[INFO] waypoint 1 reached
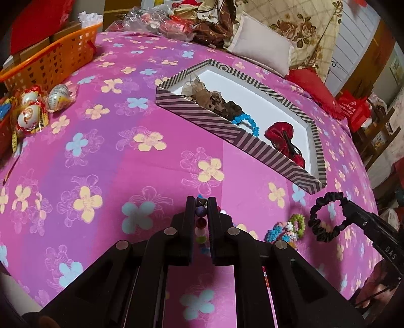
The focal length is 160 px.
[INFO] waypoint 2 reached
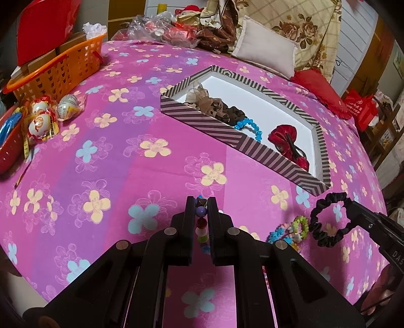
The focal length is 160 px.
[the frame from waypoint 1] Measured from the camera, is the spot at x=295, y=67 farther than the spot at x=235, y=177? yes
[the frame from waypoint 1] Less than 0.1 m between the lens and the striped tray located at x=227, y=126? no
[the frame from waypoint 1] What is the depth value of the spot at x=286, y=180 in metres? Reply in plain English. Around 0.232 m.
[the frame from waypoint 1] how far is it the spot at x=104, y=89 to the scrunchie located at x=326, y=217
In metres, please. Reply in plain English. Close to 0.492 m.
